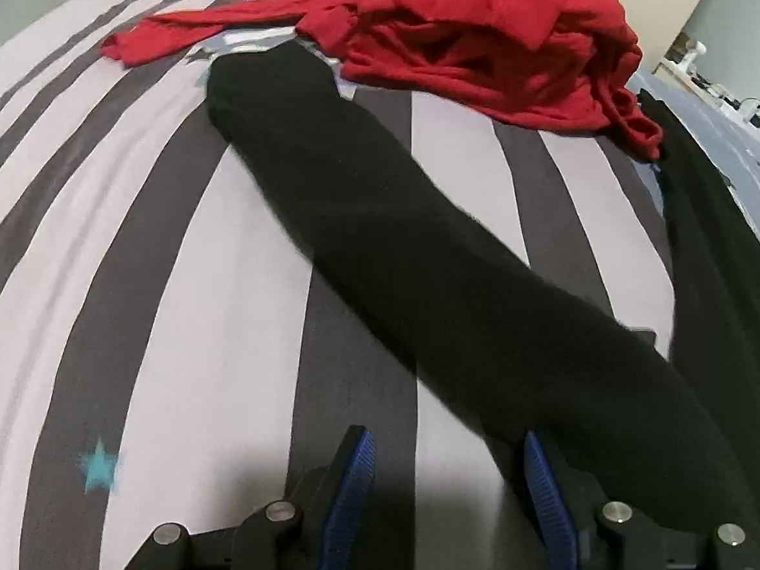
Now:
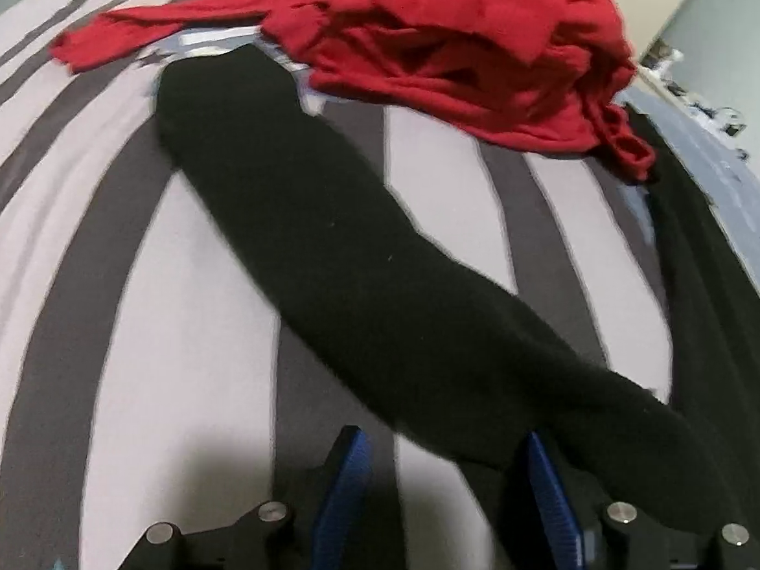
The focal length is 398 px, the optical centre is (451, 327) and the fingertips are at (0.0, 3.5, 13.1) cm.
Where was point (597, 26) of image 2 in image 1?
[597, 13]
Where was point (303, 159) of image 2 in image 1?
[340, 132]
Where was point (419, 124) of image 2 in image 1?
[441, 107]
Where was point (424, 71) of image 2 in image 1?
[445, 61]
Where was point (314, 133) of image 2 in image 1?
[349, 116]
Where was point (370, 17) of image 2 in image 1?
[394, 15]
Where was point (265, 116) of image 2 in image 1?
[304, 101]
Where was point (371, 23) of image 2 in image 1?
[395, 20]
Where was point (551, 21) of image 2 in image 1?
[554, 11]
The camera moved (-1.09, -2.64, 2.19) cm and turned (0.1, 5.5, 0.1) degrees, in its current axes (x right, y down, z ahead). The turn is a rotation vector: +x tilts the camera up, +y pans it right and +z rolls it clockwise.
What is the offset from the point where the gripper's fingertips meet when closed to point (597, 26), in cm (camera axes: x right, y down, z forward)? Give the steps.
Same point in image 1: (597, 13)
Lens distortion: too large to triangulate
Depth ≈ 19.6 cm
Right of the camera ≈ 9.8 cm
Down from the camera ≈ -20.2 cm
Offset = (right, down, depth) − fingertips = (9.8, -20.2, 19.6) − (0.0, 3.5, 13.1) = (9.8, -23.7, 6.5) cm
Between the fingers? no
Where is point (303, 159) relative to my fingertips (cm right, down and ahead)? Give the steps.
Same point in image 1: (340, 132)
Lens distortion: too large to triangulate
Depth ≈ 14.0 cm
Right of the camera ≈ -5.9 cm
Down from the camera ≈ -6.6 cm
Offset = (right, down, depth) − fingertips = (-5.9, -6.6, 14.0) − (0.0, 3.5, 13.1) = (-5.9, -10.1, 0.9) cm
Between the fingers? no
